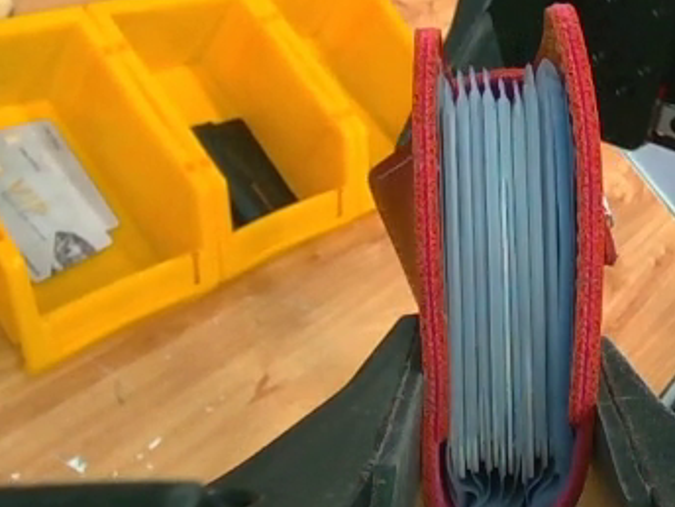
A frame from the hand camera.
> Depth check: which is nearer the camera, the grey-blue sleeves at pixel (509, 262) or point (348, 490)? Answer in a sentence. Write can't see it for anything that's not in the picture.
I'd say point (348, 490).
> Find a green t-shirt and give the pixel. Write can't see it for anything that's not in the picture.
can't see it
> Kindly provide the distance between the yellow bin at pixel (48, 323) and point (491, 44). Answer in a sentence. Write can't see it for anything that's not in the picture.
That's roughly 0.326m.
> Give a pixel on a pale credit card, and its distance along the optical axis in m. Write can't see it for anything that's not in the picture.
(38, 195), 0.553m
